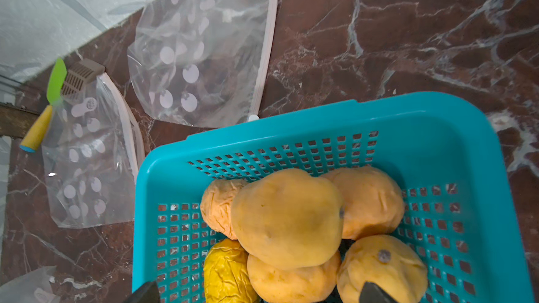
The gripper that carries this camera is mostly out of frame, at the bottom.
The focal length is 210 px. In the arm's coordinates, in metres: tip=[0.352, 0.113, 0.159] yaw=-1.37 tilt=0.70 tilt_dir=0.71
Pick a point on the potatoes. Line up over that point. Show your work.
Potatoes: pixel (289, 218)
Spot straight below the gripper: (287, 262)
Gap right in the picture ≈ 0.003 m
Gap up in the picture ≈ 0.029 m
Picture right, in the arm's axes = (cos(yaw), sin(yaw)) = (cos(-1.37), sin(-1.37)) = (0.199, -0.980)
Picture up, in the arm's axes = (-sin(yaw), cos(yaw)) = (0.980, 0.199)
Move = gap right × picture right + gap up × picture up = 0.003 × (0.199, -0.980) + 0.029 × (0.980, 0.199) = (0.029, 0.003) m
New position = tip + move = (0.352, 0.113) + (0.029, 0.003) = (0.381, 0.116) m
Distance to move = √(0.029² + 0.003²) = 0.029 m
Lined up before moving (within 0.02 m)? 0.029 ≥ 0.02, so no
